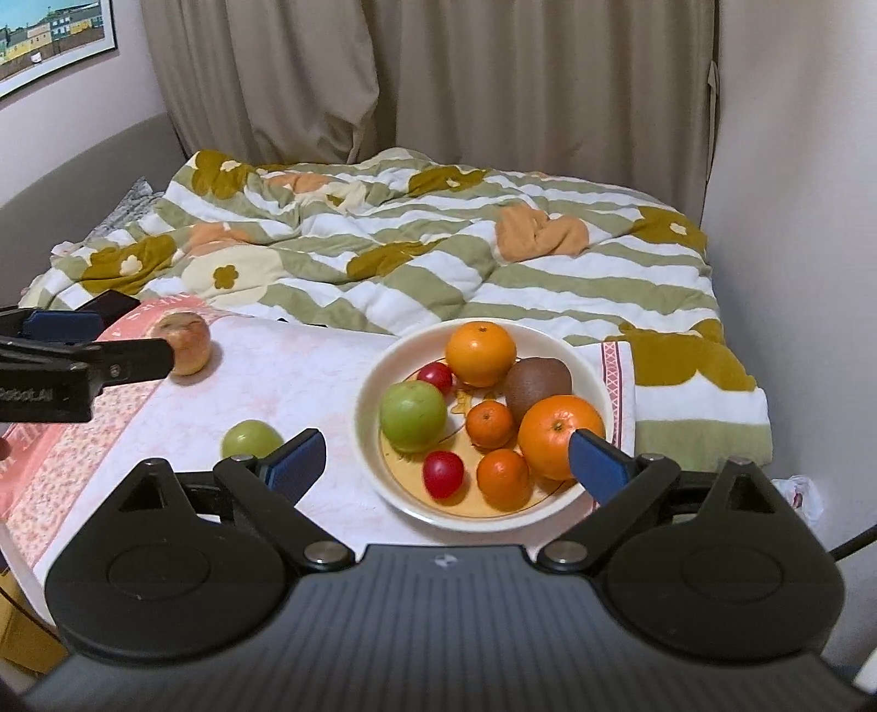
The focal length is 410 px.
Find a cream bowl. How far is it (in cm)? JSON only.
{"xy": [373, 384], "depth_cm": 33.0}
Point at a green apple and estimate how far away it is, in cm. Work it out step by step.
Location: (413, 415)
Edges: (412, 380), (412, 454)
Size in the image = 454 - 380 = 74 px
Physical size ≈ 5.4 cm
Distance from the camera = focal length · physical size / size in the image = 410 · 5.4 / 74 = 29.9 cm
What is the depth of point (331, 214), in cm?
96.5
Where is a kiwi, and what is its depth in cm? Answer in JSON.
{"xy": [537, 381], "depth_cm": 30.2}
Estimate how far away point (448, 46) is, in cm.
109.0
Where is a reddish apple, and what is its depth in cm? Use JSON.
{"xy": [184, 341], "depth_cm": 35.5}
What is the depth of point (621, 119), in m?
1.106
